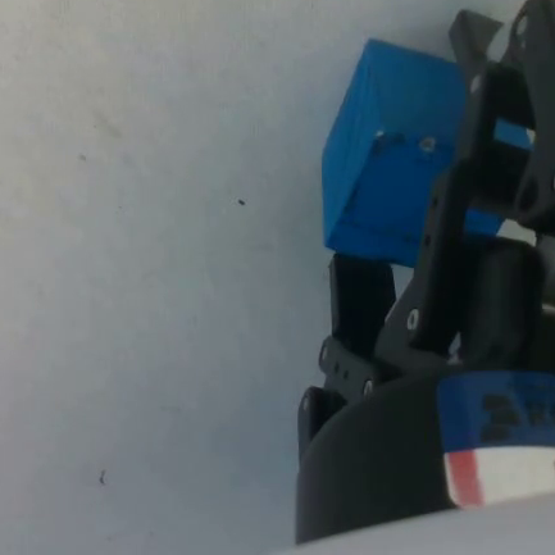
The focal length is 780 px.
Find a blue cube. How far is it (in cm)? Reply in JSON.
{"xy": [394, 135], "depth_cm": 21.4}
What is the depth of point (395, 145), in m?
0.22
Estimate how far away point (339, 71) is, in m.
0.26
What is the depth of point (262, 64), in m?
0.25
